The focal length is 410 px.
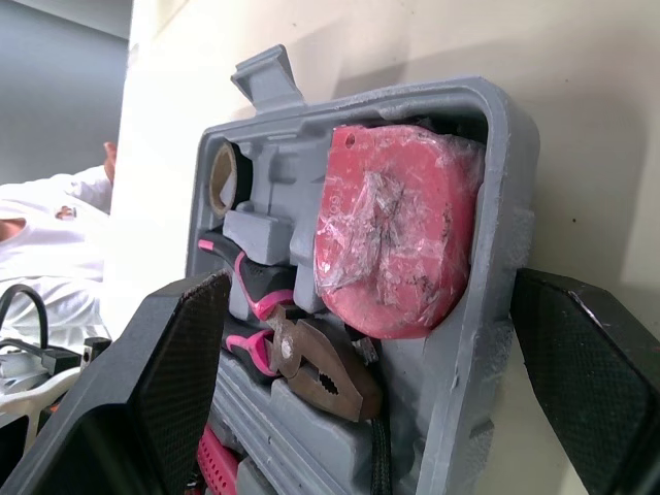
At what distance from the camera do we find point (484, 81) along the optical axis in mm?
85

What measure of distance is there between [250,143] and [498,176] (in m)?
0.15

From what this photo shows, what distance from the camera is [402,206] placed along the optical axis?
9.7cm

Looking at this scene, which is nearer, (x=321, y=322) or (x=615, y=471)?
(x=615, y=471)

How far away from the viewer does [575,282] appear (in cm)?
7.8

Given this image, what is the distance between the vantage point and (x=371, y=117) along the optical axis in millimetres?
122

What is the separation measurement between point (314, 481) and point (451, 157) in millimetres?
114

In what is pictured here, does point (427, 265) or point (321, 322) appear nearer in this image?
point (427, 265)

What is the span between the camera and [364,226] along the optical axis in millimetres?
106

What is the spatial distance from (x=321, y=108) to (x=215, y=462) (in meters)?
0.18

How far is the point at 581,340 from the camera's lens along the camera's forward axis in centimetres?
6.8

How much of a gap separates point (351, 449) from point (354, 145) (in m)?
0.09

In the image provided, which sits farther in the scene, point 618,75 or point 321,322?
point 321,322

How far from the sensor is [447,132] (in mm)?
104

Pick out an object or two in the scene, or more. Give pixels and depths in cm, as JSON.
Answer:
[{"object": "tool case", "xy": [503, 222], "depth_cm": 8.2}, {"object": "tape roll", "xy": [221, 177], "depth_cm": 21.7}]

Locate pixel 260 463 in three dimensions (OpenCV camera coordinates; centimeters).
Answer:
(-3.0, 8.7, 16.2)

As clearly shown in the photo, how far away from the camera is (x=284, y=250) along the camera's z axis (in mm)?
174

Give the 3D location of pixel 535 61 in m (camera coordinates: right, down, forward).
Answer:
(0.051, -0.047, 0.100)
